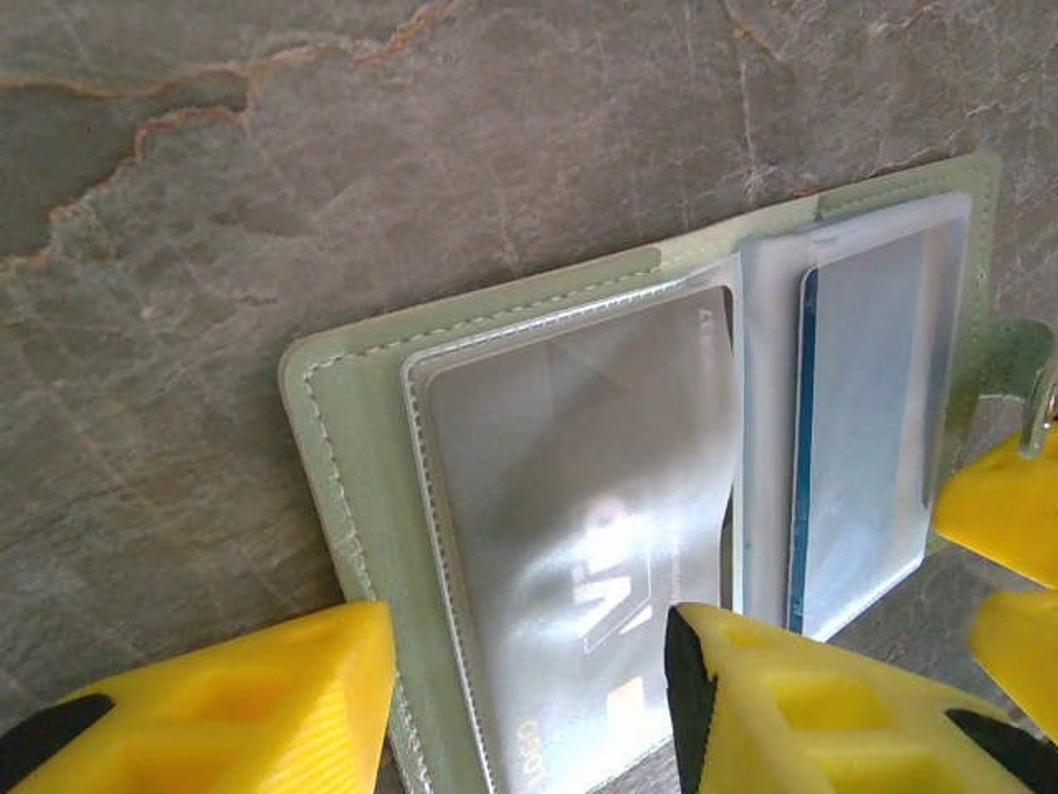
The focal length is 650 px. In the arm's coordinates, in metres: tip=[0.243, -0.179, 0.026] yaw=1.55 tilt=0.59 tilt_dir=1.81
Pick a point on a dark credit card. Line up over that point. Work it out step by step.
Dark credit card: pixel (579, 497)
Spot straight below the gripper: (501, 611)
Offset right in the picture ≈ 0.014 m
Offset up in the picture ≈ 0.016 m
Picture right, in the arm's axes = (cos(yaw), sin(yaw)) = (cos(1.55), sin(1.55)) = (0.021, 1.000)
Picture up, in the arm's axes = (-sin(yaw), cos(yaw)) = (-1.000, 0.021)
Move = offset right · picture right + offset up · picture up = 0.014 · (0.021, 1.000) + 0.016 · (-1.000, 0.021) = (-0.016, 0.014) m
Goal = tip + move = (0.243, -0.179) + (-0.016, 0.014) = (0.227, -0.165) m
Distance to move = √((-0.016)² + 0.014²) = 0.021 m
Lined up before the move (within 0.02 m)? 0.021 ≥ 0.02, so no
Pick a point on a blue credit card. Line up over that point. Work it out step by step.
Blue credit card: pixel (860, 430)
Spot straight below the gripper: (501, 611)
Offset right in the picture ≈ 0.086 m
Offset up in the picture ≈ 0.012 m
Picture right, in the arm's axes = (cos(yaw), sin(yaw)) = (cos(1.55), sin(1.55)) = (0.021, 1.000)
Picture up, in the arm's axes = (-sin(yaw), cos(yaw)) = (-1.000, 0.021)
Move = offset right · picture right + offset up · picture up = 0.086 · (0.021, 1.000) + 0.012 · (-1.000, 0.021) = (-0.010, 0.086) m
Goal = tip + move = (0.243, -0.179) + (-0.010, 0.086) = (0.233, -0.093) m
Distance to move = √((-0.010)² + 0.086²) = 0.087 m
Lined up before the move (within 0.02 m)? 0.087 ≥ 0.02, so no
